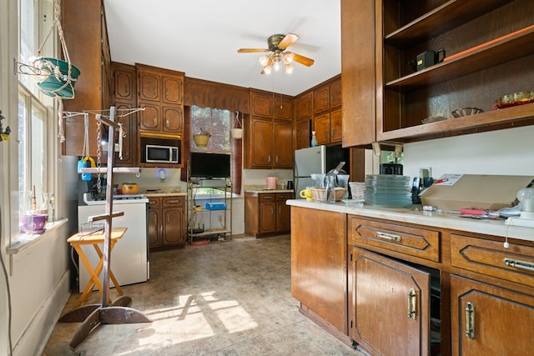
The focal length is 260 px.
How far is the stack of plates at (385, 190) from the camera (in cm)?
166.4
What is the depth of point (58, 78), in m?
1.625
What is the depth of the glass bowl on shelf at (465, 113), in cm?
146.7
